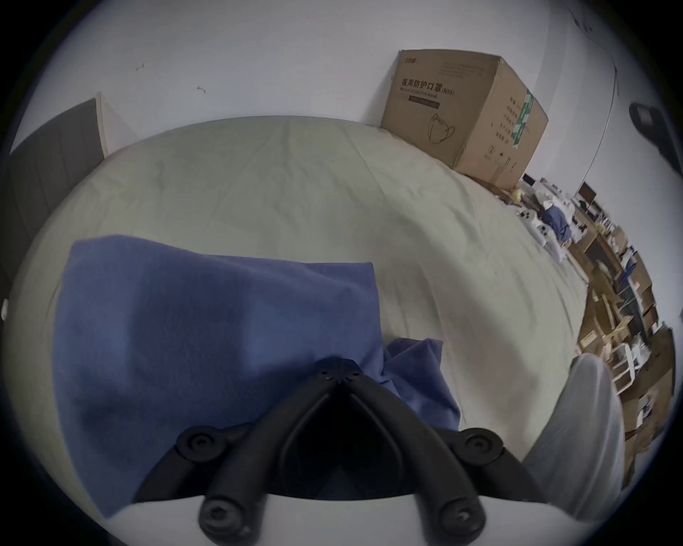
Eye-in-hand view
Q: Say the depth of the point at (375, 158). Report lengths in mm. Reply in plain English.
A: The camera sees the point at (375, 158) at a depth of 416mm.
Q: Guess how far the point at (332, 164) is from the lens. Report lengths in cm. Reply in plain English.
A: Relative to the camera, the point at (332, 164) sits at a depth of 33.7cm.
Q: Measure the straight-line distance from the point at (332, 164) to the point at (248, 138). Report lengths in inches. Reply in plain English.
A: The 3D distance between the point at (332, 164) and the point at (248, 138) comes to 10.4in.
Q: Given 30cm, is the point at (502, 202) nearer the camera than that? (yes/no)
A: no
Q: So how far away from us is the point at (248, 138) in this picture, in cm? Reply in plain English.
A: The depth of the point at (248, 138) is 39.7cm.
